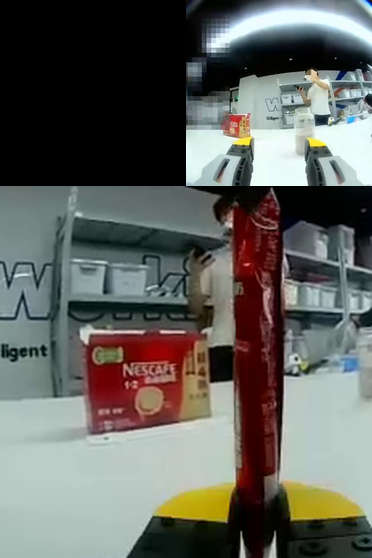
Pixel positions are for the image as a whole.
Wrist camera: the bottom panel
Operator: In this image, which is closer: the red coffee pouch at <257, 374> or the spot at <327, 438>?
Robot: the red coffee pouch at <257, 374>
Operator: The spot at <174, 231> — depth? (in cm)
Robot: 249 cm
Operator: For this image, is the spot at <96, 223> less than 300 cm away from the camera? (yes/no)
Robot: yes
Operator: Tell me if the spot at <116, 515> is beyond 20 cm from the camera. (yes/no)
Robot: yes
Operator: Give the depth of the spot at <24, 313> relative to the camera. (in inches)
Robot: 97 in
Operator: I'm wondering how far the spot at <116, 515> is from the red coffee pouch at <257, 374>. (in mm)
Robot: 243 mm
